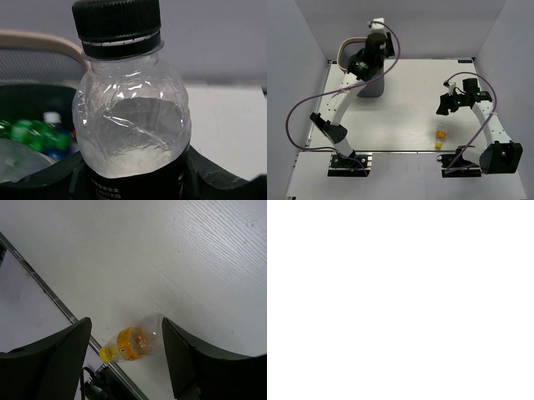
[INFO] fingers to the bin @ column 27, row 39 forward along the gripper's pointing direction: 7.7 in
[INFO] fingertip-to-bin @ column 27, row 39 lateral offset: 6.8 in to the left
